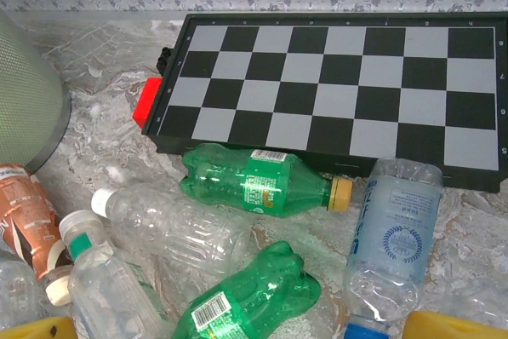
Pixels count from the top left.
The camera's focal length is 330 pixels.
If I put my fingers on the left side of the orange cap at 342,186, from the camera's view, are they between the orange cap at 342,186 and the green bottle at 236,314? -> yes
If the green bottle at 236,314 tows the orange cap at 342,186 behind it, which way is the pair heading in the image, right or left? -> left
